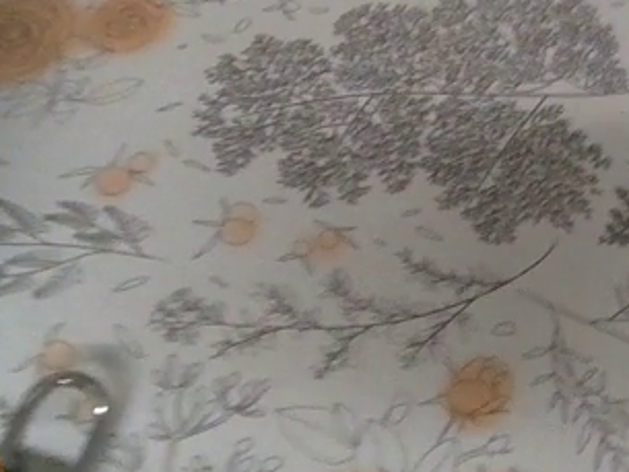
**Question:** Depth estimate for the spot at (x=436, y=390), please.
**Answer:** 24.5 centimetres

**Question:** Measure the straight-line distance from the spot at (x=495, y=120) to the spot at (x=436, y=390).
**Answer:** 9.7 centimetres

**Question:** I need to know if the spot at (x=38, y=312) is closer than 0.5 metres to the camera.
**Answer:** yes

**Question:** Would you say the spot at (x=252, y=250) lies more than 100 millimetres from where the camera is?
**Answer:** yes

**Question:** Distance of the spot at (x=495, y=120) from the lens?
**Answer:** 27.8 centimetres

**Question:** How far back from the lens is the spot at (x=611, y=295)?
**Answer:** 25.0 centimetres

